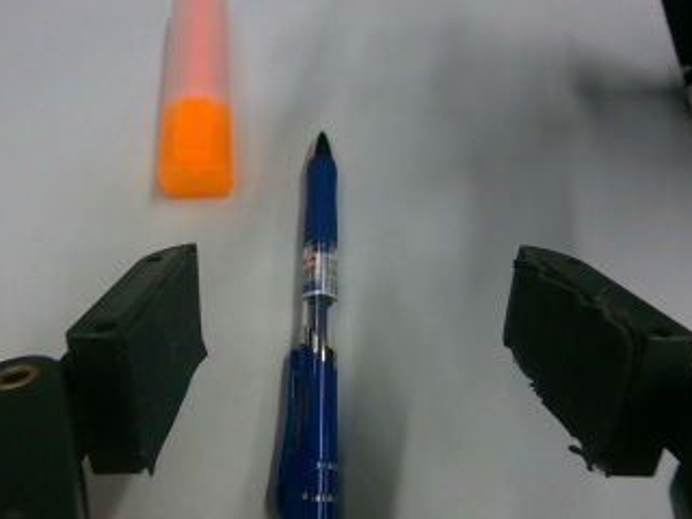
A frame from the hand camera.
Between the point at column 124, row 409 and the point at column 9, row 107, the one that comes first in depth is the point at column 124, row 409.
Of the point at column 556, row 20 and the point at column 117, row 81, the one sitting further away is the point at column 556, row 20.
The picture puts the point at column 290, row 208 at a depth of 17 cm.
The distance of the point at column 124, row 409 from the point at column 630, row 215 is about 20 cm.
A straight line from the point at column 117, row 81 to the point at column 290, row 208 would be 10 cm long.
